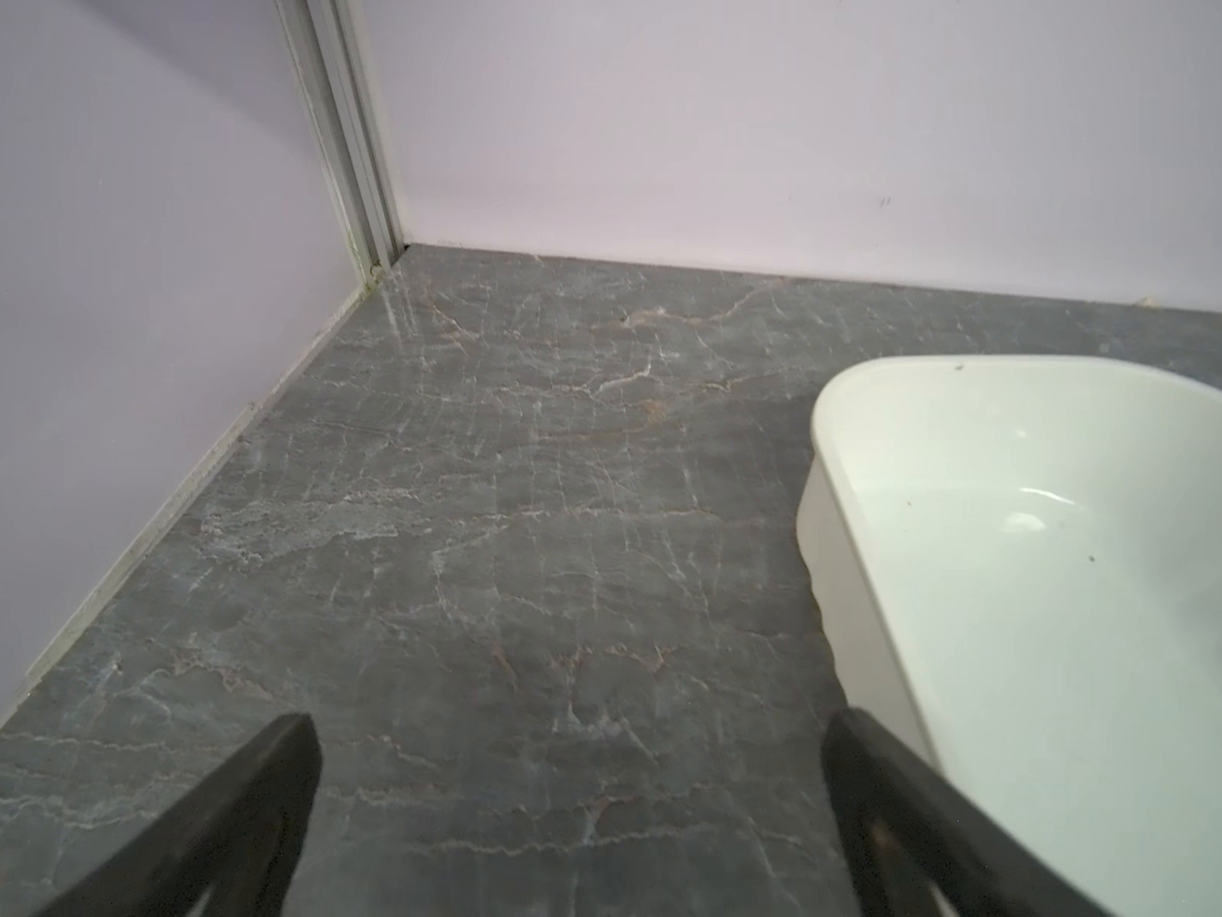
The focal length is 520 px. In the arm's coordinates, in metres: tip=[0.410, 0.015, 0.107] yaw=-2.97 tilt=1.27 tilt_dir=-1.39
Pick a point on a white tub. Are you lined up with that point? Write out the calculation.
White tub: at (1043, 510)
Spot straight below the gripper: (566, 863)
Offset right in the picture ≈ 0.215 m
Offset up in the picture ≈ 0.114 m
Picture right, in the arm's axes = (cos(yaw), sin(yaw)) = (cos(-2.97), sin(-2.97)) = (-0.985, -0.171)
Picture up, in the arm's axes = (-sin(yaw), cos(yaw)) = (0.171, -0.985)
Move = offset right * picture right + offset up * picture up = 0.215 * (-0.985, -0.171) + 0.114 * (0.171, -0.985) = (-0.192, -0.149) m
Goal = tip + move = (0.410, 0.015) + (-0.192, -0.149) = (0.218, -0.134) m
Distance to move = sqrt((-0.192)^2 + (-0.149)^2) = 0.243 m
Lined up (within 0.02 m)? 0.243 >= 0.02, so no
